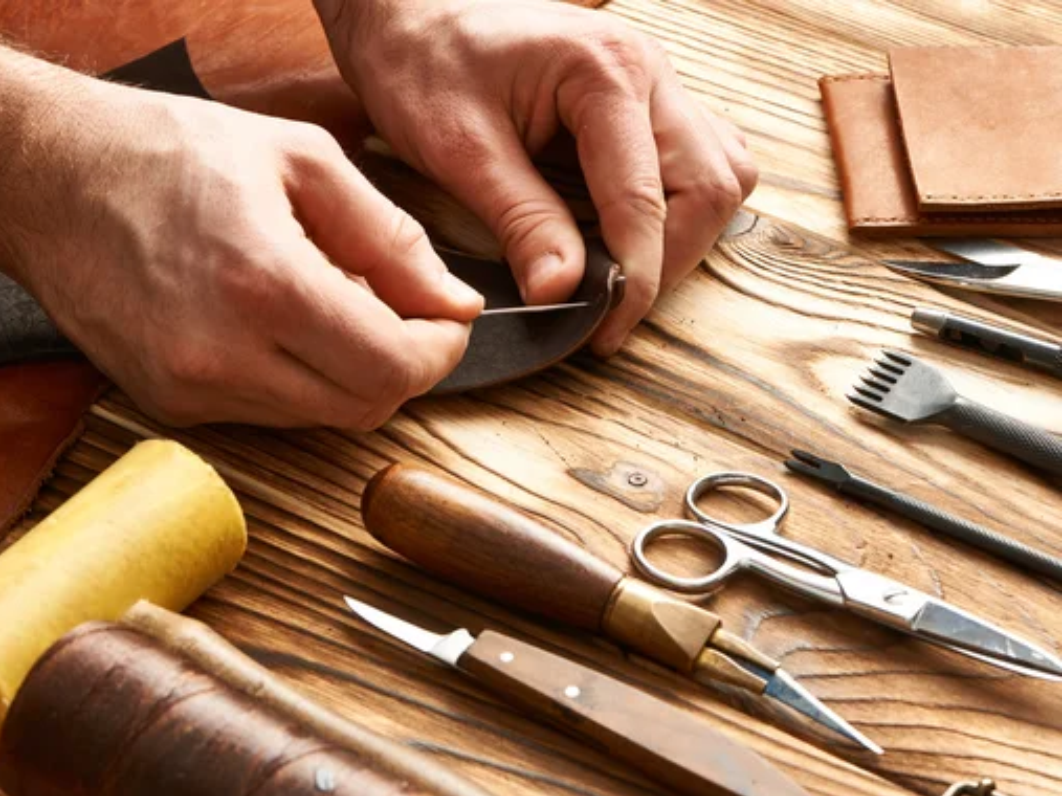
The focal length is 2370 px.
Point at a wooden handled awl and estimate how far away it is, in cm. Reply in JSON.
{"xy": [566, 585], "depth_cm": 59.3}
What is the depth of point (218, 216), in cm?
63.1
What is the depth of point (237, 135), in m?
0.649
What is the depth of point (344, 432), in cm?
66.4
